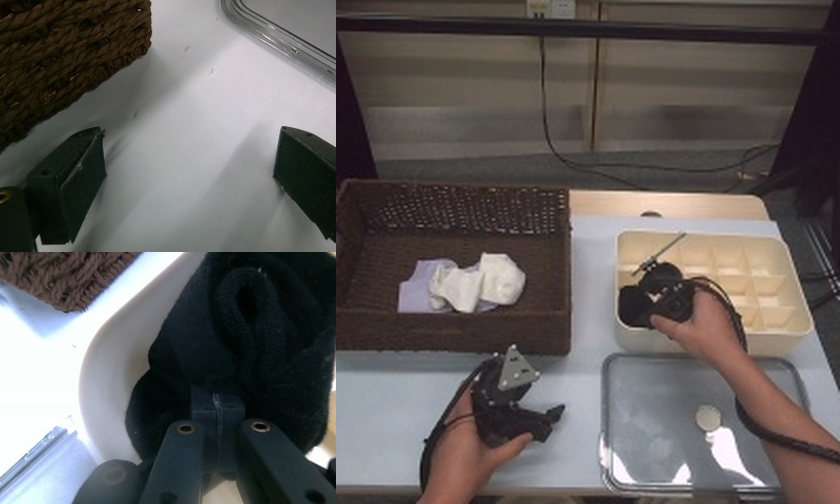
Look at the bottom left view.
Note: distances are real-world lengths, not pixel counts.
Estimate the distance that separates the spot at [23, 315] and the spot at [20, 297]. No need to be exact. approx. 14 mm
Work out how far the spot at [61, 315] is from the camera's viewpoint. No need to be exact. approx. 164 mm
The spot at [23, 315] is how far from the camera? No need to be exact. approx. 174 mm
Length of the straight line joining the spot at [17, 388] and the spot at [68, 439]? No need to be exact. approx. 55 mm
Let me check the distance from the spot at [110, 407] to the spot at [39, 403]. No need to be exact. approx. 108 mm
Estimate depth: the spot at [17, 388]. No need to be exact. approx. 169 mm
Give the depth of the spot at [68, 439] relative to the camera. No need to be exact. approx. 153 mm
